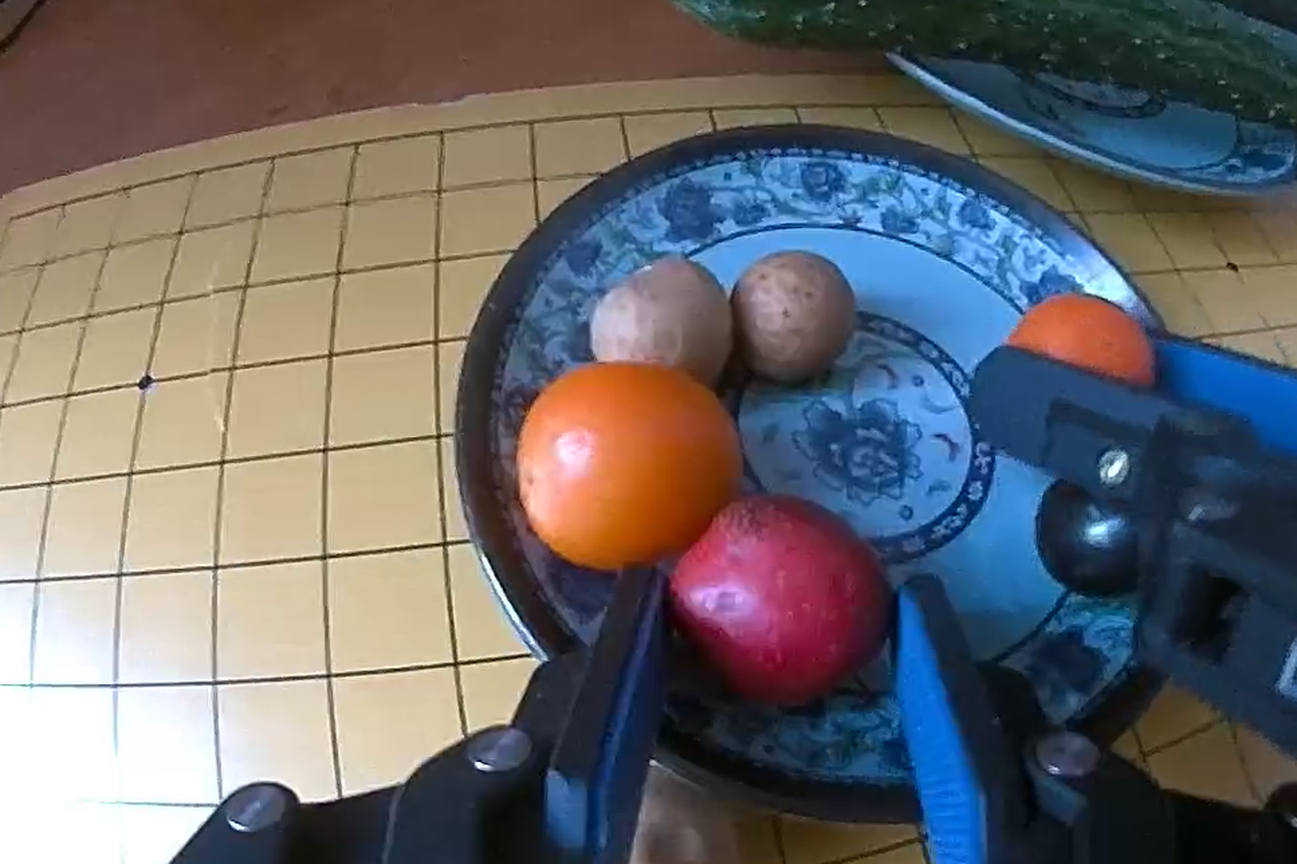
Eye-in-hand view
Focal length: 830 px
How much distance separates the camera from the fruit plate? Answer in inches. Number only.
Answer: 7.5
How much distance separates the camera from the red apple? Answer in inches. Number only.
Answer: 4.3
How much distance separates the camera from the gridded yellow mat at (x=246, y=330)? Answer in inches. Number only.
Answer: 6.1
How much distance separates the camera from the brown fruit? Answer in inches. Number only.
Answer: 3.9
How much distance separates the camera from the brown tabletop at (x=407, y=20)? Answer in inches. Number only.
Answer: 8.9
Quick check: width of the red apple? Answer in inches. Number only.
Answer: 1.2
